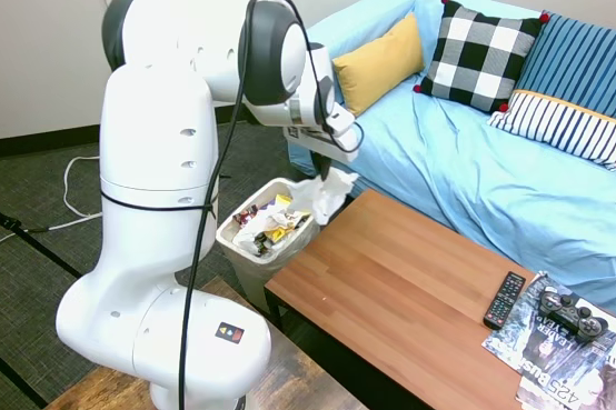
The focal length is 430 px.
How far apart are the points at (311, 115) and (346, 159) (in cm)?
18.0
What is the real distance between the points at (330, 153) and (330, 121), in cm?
9.3
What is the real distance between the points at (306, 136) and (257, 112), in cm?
21.0
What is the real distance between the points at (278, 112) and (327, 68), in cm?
14.4
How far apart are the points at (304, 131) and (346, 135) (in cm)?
12.3
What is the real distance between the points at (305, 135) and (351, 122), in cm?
13.0
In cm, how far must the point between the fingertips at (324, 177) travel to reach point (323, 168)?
4.4
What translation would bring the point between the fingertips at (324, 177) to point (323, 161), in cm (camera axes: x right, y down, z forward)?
-0.2, -3.3, -5.7
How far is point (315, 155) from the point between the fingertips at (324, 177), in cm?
7.6
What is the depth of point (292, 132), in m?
1.053
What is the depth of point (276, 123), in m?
0.860
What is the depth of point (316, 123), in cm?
85.2
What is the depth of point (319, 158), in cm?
105.7
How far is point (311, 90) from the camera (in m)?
0.817
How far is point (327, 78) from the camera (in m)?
0.853
